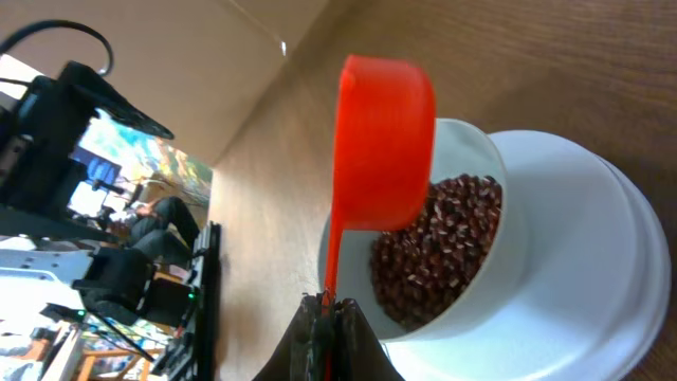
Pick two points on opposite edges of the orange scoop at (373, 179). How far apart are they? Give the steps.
Real span ≈ 2.7 cm
Opposite edges: (334, 176), (426, 185)
Apparent span = √((426 - 334)² + (185 - 176)²) = 92 px
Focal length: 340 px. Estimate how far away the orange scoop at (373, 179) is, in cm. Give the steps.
Distance from the camera = focal length × real span / apparent span = 340 × 2.7 / 92 = 10.0 cm
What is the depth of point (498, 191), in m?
0.182
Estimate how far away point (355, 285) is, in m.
0.209
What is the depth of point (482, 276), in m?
0.129
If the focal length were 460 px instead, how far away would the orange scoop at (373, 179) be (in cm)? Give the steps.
Distance from the camera = focal length × real span / apparent span = 460 × 2.7 / 92 = 13.5 cm
